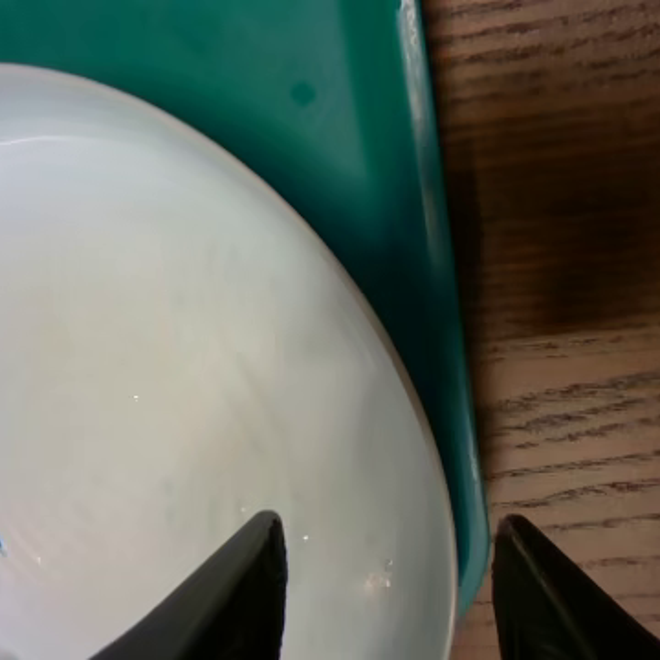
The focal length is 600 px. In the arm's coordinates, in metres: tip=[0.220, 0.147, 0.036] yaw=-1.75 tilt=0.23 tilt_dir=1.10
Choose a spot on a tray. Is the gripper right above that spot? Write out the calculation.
Tray: pixel (292, 76)
Where the gripper would land: (417, 452)
Offset right in the image ≈ -0.028 m
Offset up in the image ≈ 0.071 m
Image right, in the arm's axes = (cos(yaw), sin(yaw)) = (cos(-1.75), sin(-1.75)) = (-0.178, -0.984)
Image up, in the arm's axes = (-sin(yaw), cos(yaw)) = (0.984, -0.178)
Move = offset right × image right + offset up × image up = -0.028 × (-0.178, -0.984) + 0.071 × (0.984, -0.178) = (0.075, 0.015) m
Target = tip + move = (0.220, 0.147) + (0.075, 0.015) = (0.295, 0.162) m
Length of the move = √(0.075² + 0.015²) = 0.076 m
Lined up (within 0.02 m)? 0.076 ≥ 0.02, so no
